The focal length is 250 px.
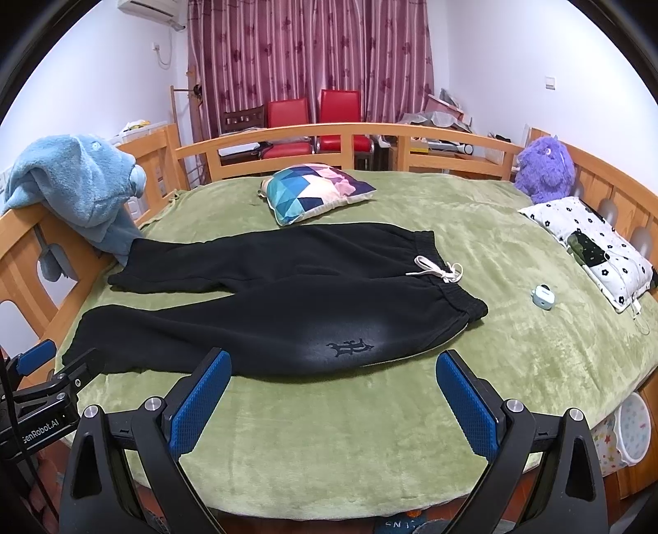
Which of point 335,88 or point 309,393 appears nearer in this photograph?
point 309,393

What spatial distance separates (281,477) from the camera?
247mm

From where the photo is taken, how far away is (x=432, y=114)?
1703 mm

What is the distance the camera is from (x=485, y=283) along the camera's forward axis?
52.3 cm

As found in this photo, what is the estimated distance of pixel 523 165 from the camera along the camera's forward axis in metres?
0.983

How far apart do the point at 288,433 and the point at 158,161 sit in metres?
1.264

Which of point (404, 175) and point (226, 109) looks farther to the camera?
point (226, 109)

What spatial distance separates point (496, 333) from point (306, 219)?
61.9cm

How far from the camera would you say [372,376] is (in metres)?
0.367

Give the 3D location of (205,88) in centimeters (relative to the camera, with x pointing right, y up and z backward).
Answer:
(-125.4, 187.7, -171.3)

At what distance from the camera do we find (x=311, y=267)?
0.562 m

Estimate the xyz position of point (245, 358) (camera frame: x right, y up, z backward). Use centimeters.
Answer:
(-14.1, -12.6, -37.4)

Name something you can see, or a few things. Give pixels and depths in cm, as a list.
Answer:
- small pale case (543, 297): 44.4 cm

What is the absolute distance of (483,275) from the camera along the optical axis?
1.786 feet

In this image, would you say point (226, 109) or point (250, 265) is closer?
point (250, 265)

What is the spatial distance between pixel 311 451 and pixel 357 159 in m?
1.924

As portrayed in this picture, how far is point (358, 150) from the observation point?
177.4 centimetres

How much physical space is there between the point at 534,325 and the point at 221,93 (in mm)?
2782
